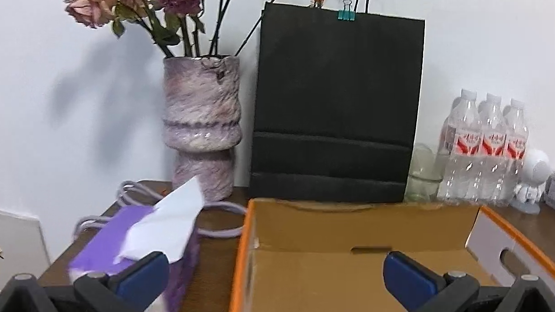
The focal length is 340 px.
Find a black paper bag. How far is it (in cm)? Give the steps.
Position in the image: (338, 87)
Edge pixels: (256, 99), (417, 112)
Size in pixels = √((417 - 256)² + (112 - 99)²) = 162 px
Physical size ≈ 25.0 cm
Distance = focal length × physical size / size in pixels = 340 × 25.0 / 162 = 52.5 cm
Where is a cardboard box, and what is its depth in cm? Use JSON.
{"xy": [307, 260], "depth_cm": 41.6}
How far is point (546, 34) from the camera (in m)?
0.527
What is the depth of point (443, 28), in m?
0.552
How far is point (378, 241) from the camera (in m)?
0.434
